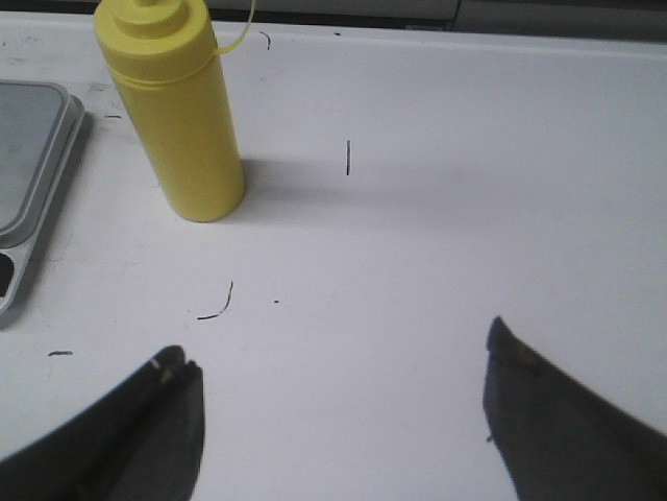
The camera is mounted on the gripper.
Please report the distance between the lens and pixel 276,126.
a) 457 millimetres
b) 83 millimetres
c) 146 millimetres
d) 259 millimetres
a
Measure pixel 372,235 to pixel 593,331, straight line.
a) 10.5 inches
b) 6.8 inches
b
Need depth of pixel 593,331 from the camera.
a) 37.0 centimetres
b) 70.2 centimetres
a
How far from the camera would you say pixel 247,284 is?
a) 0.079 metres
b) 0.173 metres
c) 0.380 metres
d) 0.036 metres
c
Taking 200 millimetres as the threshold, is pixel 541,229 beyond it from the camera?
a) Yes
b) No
a
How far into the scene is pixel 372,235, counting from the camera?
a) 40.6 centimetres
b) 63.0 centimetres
a
